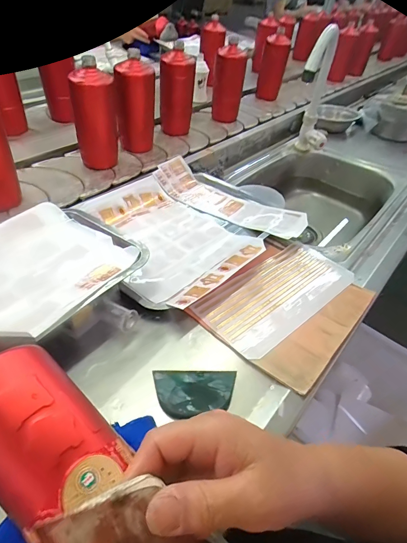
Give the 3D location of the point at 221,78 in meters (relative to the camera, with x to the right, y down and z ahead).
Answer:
(0.047, -0.499, 0.883)

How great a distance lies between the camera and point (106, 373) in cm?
40.3

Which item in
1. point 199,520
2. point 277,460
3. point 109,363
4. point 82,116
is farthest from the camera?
point 82,116

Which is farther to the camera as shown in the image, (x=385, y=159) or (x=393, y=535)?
(x=385, y=159)

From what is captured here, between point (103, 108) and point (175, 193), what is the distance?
0.674 ft

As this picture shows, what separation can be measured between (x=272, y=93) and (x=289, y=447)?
1.116 metres

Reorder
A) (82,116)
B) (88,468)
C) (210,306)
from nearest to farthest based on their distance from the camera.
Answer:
(88,468) < (210,306) < (82,116)

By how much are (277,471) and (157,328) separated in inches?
11.69

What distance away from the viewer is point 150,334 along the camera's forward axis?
451 mm

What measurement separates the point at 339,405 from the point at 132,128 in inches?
37.41

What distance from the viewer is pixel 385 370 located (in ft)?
3.351

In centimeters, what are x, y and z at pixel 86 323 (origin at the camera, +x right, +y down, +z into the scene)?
(-15.0, 6.6, 42.9)

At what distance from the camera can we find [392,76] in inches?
61.32

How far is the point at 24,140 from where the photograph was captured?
2.454ft

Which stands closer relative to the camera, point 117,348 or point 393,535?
point 393,535

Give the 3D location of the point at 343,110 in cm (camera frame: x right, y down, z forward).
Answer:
(41.3, -47.2, 99.6)

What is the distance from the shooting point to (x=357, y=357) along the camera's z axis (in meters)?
1.052

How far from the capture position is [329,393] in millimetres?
1024

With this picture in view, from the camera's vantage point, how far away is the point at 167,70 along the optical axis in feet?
2.510

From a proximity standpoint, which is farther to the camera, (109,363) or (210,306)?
(210,306)

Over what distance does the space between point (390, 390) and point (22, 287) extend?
1.078m

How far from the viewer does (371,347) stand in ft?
3.323

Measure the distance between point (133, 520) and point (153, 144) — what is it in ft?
2.581
